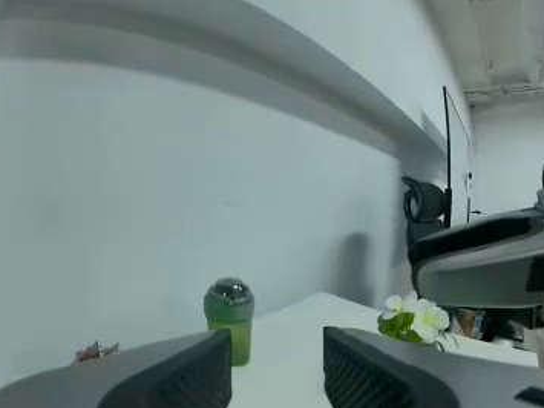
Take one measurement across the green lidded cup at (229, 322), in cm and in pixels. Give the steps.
True span ≈ 7.3 cm
Endpoints: (207, 322), (252, 322)
Span in pixels = 252 − 207 = 45 px
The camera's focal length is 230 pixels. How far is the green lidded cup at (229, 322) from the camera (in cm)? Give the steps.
Distance from the camera = focal length × true span ÷ span in pixels = 230 × 7.3 ÷ 45 = 37.3 cm
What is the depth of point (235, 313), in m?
0.347
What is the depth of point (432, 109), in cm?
138.0
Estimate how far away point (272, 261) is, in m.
0.685
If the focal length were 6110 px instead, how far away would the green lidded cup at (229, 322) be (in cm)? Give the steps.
Distance from the camera = focal length × true span ÷ span in pixels = 6110 × 7.3 ÷ 45 = 991.2 cm
